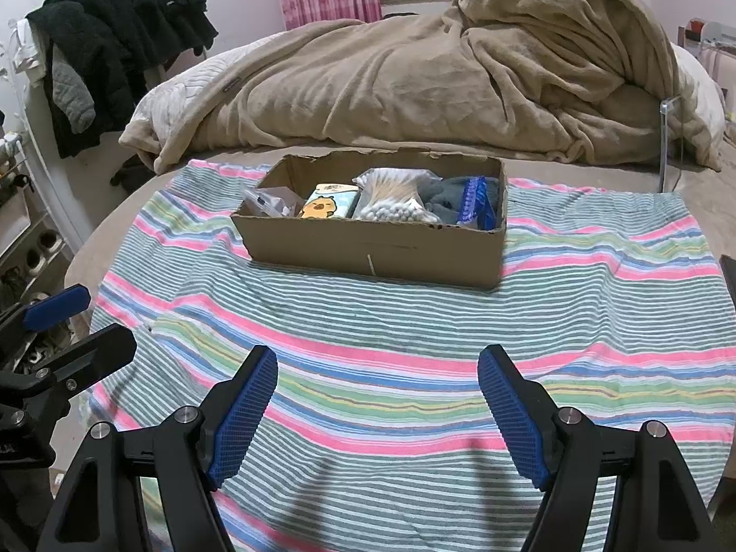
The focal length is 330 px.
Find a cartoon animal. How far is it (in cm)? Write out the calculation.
Pixel: (321, 206)
Endpoints: (303, 207), (336, 207)
Size in pixels = 336 - 303 = 33 px
True size ≈ 3.1 cm
Distance from the camera = focal length · true size / size in pixels = 330 · 3.1 / 33 = 31.0 cm
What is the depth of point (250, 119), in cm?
61.0
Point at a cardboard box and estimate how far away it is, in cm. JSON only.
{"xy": [419, 252], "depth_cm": 26.4}
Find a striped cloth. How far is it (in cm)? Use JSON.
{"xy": [377, 485], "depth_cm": 14.8}
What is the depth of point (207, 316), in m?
0.276
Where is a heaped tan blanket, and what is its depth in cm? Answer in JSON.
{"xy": [546, 57], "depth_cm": 41.8}
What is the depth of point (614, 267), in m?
0.254
